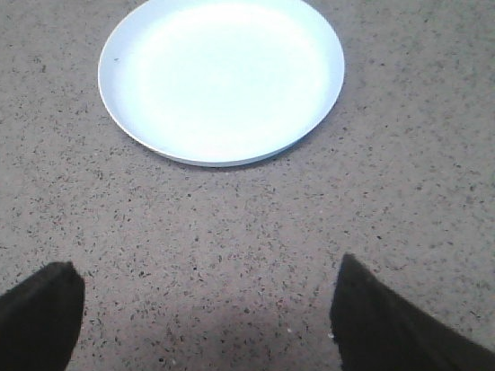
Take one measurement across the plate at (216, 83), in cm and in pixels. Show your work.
True size: about 17.8 cm
Edge pixels: (99, 83), (341, 83)
Apparent size = 341 - 99 = 242 px
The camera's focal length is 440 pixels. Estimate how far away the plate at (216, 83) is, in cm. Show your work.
Distance = focal length * true size / apparent size = 440 * 17.8 / 242 = 32.4 cm
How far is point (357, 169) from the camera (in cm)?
30.0
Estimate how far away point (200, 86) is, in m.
0.34
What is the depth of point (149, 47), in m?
0.37
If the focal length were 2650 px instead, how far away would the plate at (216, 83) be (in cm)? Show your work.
Distance = focal length * true size / apparent size = 2650 * 17.8 / 242 = 194.9 cm
